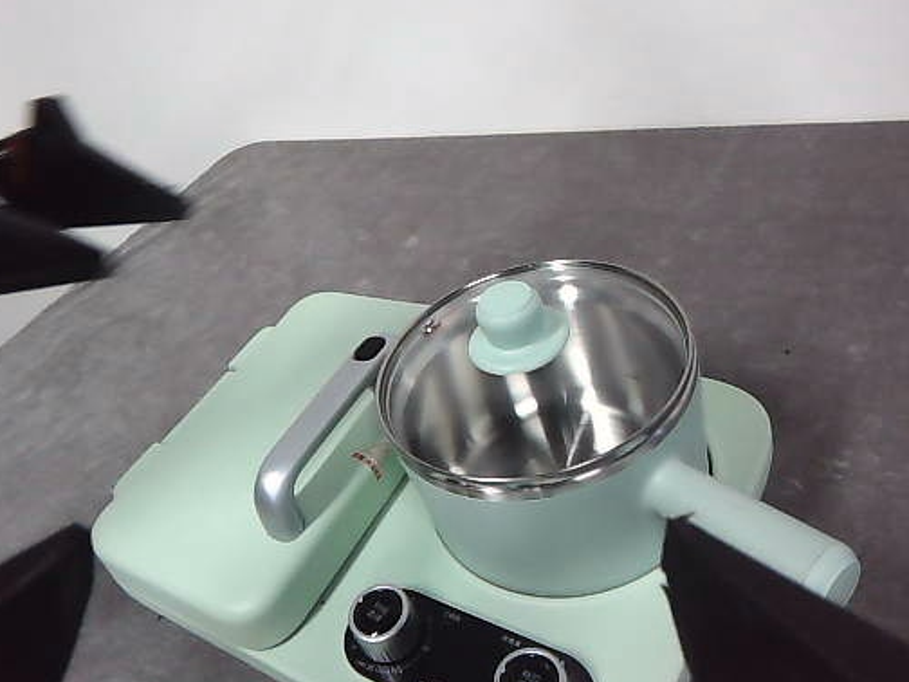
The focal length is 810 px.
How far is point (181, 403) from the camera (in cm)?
73.5
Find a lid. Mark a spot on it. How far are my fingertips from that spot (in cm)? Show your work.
Where the fingertips would meet: pixel (383, 548), depth ≈ 12.3 cm
Lid: pixel (552, 368), depth ≈ 37.9 cm
Ahead = object depth - fingertip depth = 37.9 - 12.3 = 25.6 cm
Right of the fingertips ≈ 8.1 cm
Down from the fingertips ≈ -2.2 cm
Distance = √(ahead² + right² + down²) = √(25.6² + 8.1² + (-2.2)²) = 26.9 cm
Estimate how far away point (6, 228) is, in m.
0.290
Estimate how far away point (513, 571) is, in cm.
40.0
